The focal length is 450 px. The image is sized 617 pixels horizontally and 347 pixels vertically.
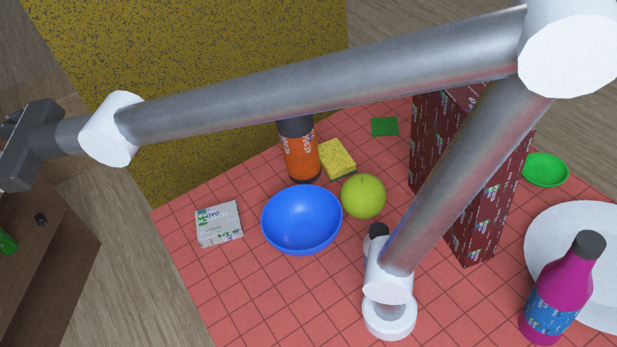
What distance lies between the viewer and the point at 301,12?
3.950 ft

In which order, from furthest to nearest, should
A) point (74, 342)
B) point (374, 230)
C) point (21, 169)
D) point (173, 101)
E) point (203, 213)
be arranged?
point (74, 342)
point (203, 213)
point (374, 230)
point (21, 169)
point (173, 101)

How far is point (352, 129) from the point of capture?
100.4cm

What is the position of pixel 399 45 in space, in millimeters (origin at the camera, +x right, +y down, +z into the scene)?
(69, -98, 347)

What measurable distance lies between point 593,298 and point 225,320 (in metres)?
0.573

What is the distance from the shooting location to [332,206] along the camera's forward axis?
0.829 meters

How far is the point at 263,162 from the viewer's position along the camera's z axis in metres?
0.972

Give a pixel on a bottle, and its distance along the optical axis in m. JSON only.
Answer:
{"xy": [300, 149], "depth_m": 0.839}

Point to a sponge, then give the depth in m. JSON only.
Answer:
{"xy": [335, 160], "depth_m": 0.913}

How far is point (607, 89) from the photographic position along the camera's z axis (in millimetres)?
2007

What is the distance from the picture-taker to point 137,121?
497 millimetres

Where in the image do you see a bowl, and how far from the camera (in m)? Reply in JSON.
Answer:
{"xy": [545, 170], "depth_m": 0.856}

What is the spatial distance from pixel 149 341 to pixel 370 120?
1.068m

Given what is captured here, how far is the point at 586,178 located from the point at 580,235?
1411 mm

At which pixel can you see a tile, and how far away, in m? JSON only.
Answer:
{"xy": [384, 126], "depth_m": 0.993}

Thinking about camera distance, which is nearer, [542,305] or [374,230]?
[542,305]

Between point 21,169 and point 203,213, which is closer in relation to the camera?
point 21,169

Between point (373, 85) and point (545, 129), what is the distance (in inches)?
70.93

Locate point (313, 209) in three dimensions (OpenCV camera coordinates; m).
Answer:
(0.010, 0.068, 0.855)

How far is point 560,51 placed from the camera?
28.7 centimetres

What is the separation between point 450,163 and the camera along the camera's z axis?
0.412 metres
